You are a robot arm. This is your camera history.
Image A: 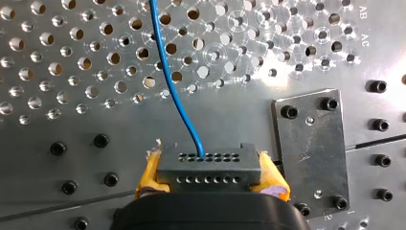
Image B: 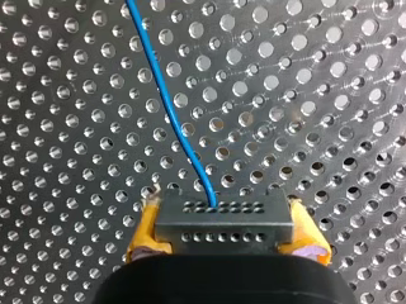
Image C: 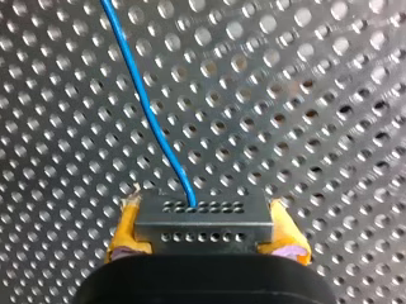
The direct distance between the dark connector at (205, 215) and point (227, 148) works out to one hundred fifty-two millimetres.
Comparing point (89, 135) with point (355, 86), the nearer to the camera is point (355, 86).
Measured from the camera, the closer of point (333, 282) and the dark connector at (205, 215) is the dark connector at (205, 215).
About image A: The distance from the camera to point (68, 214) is two hundred eighteen millimetres.
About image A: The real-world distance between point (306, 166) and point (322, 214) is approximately forty-four millimetres.
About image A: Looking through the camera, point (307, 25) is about two hundred ten millimetres away.
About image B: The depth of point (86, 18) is two hundred fifty-one millimetres.
